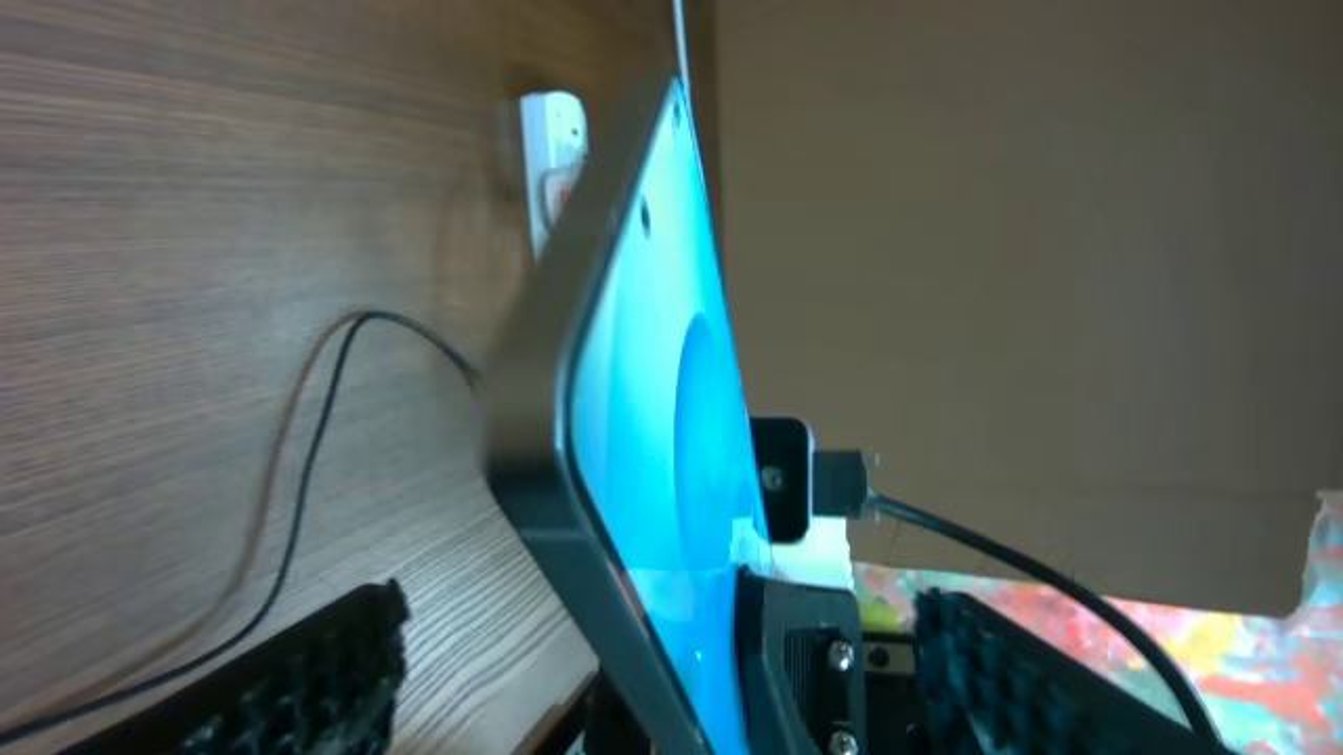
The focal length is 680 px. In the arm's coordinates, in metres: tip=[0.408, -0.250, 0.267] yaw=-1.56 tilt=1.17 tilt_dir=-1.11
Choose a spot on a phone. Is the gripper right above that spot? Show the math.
Phone: at (617, 422)
Where the gripper would land: left of the image
Offset right in the image ≈ -0.026 m, ignoring height (the point only appears right of the landing spot because of the viewpoint)
Offset up in the image ≈ 0.030 m
Image right, in the arm's axes = (cos(yaw), sin(yaw)) = (cos(-1.56), sin(-1.56)) = (0.011, -1.000)
Image up, in the arm's axes = (-sin(yaw), cos(yaw)) = (1.000, 0.011)
Move = offset right × image right + offset up × image up = -0.026 × (0.011, -1.000) + 0.030 × (1.000, 0.011) = (0.030, 0.026) m
Target = tip + move = (0.408, -0.250) + (0.030, 0.026) = (0.438, -0.224) m
Length of the move = √(0.030² + 0.026²) = 0.040 m
Lined up (within 0.02 m)? 0.040 ≥ 0.02, so no
